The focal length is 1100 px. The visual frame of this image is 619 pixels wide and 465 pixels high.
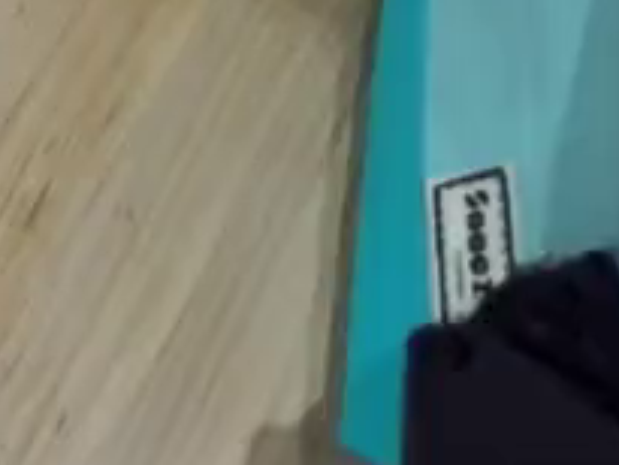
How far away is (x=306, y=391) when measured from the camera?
25.2 centimetres

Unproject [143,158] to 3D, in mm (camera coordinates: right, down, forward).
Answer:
(-39, -18, 266)

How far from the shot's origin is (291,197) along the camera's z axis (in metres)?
0.270

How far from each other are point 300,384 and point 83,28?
0.103 m

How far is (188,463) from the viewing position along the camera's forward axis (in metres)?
0.242

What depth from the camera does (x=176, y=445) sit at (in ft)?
0.796

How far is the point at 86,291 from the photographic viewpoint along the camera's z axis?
251 millimetres

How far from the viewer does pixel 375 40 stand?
0.952 feet

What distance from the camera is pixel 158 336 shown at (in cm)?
25.1

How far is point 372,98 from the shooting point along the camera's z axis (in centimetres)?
27.3

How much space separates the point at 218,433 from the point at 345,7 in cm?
11.8

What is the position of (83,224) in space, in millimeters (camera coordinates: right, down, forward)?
(-52, -2, 257)

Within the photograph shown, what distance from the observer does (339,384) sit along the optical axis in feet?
0.833

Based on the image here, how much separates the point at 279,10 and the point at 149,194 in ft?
0.207

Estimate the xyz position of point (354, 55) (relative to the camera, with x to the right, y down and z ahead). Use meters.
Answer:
(0.012, -0.046, 0.288)
